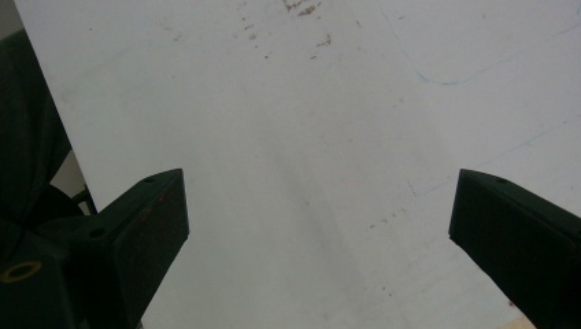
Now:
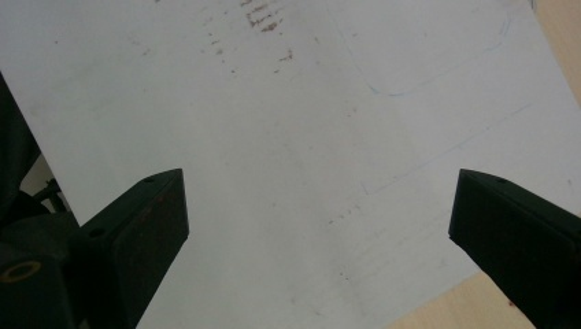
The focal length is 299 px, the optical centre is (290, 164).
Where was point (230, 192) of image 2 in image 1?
[259, 188]
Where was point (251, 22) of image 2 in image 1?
[287, 6]
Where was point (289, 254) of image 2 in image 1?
[323, 261]
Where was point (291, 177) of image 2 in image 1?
[327, 173]
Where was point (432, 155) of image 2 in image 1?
[493, 153]
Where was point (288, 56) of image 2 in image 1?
[326, 41]
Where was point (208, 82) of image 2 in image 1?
[240, 69]
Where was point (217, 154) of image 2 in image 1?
[246, 145]
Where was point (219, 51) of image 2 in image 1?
[253, 36]
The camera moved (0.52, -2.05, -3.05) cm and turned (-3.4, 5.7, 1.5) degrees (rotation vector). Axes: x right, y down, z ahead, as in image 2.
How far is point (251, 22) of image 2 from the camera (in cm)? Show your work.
Same point in image 1: (287, 6)
Lens distortion: small
Without the rotation = (287, 6) rotated by (3.4, -5.7, -1.5) degrees = (252, -18)
Parallax in y = -18 - 22 = -40 px
Pixels from centre = -18 - 164 = -182 px
Depth = (focal length × move down - pixels from centre × move ahead) / parallax = (299 × (-2.05) - (-182) × (-3.05)) / (-40) = (-612.95 - 555.1) / (-40) = -1168.05 / (-40) = 29.2 cm
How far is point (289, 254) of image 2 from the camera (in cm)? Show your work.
Same point in image 1: (323, 261)
Lens distortion: small
Without the rotation = (323, 261) rotated by (3.4, -5.7, -1.5) degrees = (295, 241)
Parallax in y = 241 - 254 = -13 px
Pixels from centre = 241 - 164 = 77 px
Depth = (focal length × move down - pixels from centre × move ahead) / parallax = (299 × (-2.05) - 77 × (-3.05)) / (-13) = (-612.95 - (-234.85)) / (-13) = -378.1 / (-13) = 29.1 cm
